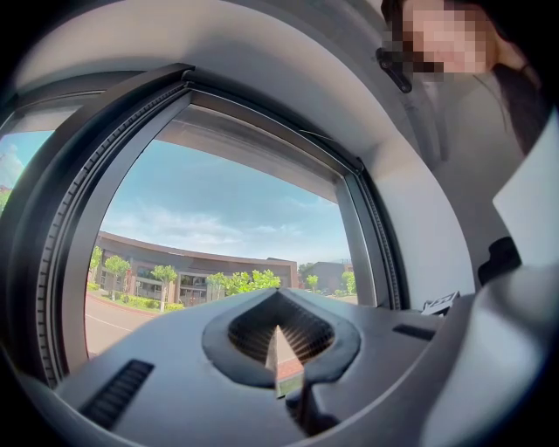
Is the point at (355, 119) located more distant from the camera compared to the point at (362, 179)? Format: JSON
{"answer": false}
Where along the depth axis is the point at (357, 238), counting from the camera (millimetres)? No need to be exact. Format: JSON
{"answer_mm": 534}
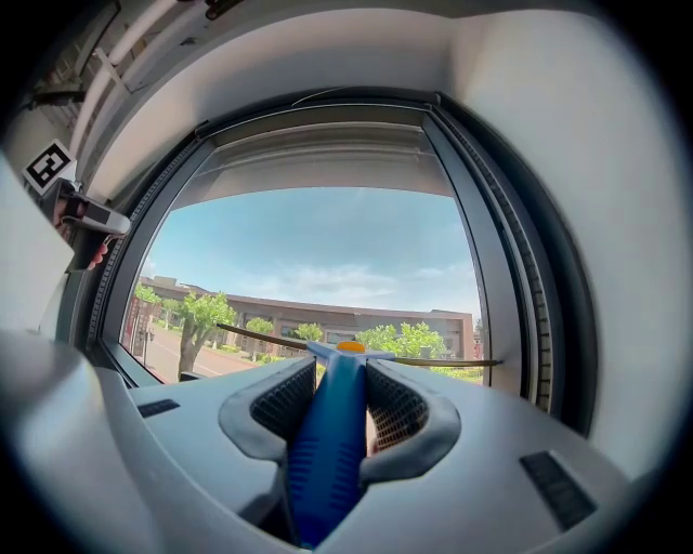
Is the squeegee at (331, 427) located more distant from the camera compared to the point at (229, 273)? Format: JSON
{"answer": false}
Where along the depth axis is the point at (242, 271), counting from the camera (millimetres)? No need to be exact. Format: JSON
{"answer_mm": 365}
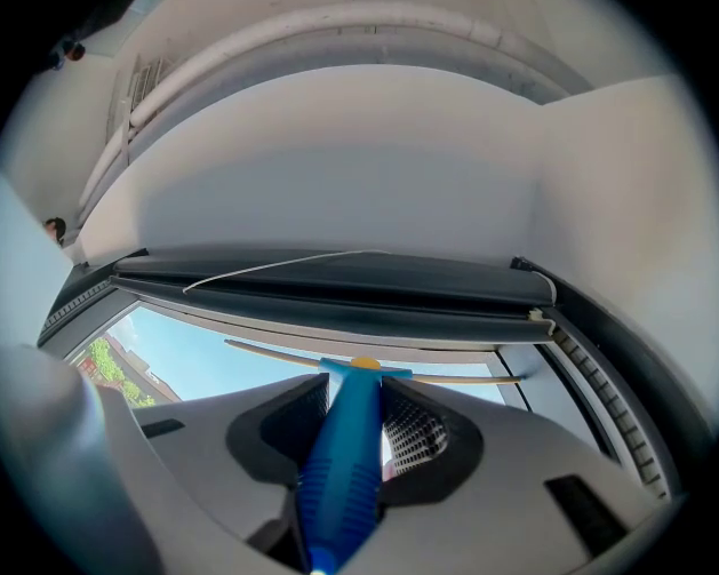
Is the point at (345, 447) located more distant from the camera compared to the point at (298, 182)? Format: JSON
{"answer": false}
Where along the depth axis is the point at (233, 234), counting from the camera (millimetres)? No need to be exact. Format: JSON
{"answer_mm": 218}
